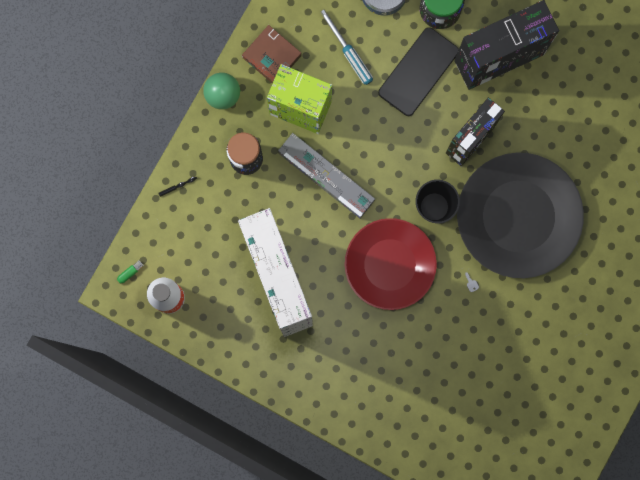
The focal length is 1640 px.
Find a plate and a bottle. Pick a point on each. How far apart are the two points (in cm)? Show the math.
Plate: at (520, 215), depth ≈ 296.9 cm
Bottle: at (165, 295), depth ≈ 281.0 cm
Gap in the image plane ≈ 64.2 cm
Depth gap = 296.9 - 281.0 = 15.9 cm
Straight-line distance = √(gap in the image plane² + depth gap²) = √(64.2² + 15.9²) = 66.1 cm
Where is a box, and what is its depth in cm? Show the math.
Location: (270, 53)
Edges: (258, 71), (285, 39)
Apparent size = √((285 - 258)² + (71 - 39)²) = 42 px
Physical size ≈ 7.7 cm
Distance = focal length · physical size / apparent size = 1640 · 7.7 / 42 = 300.7 cm
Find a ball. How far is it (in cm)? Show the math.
Location: (221, 91)
Edges: (203, 91), (239, 91)
Apparent size = 239 - 203 = 36 px
Physical size ≈ 6.4 cm
Distance = focal length · physical size / apparent size = 1640 · 6.4 / 36 = 291.6 cm
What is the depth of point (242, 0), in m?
3.770
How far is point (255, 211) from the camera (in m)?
2.974
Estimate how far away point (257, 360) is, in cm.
294.6
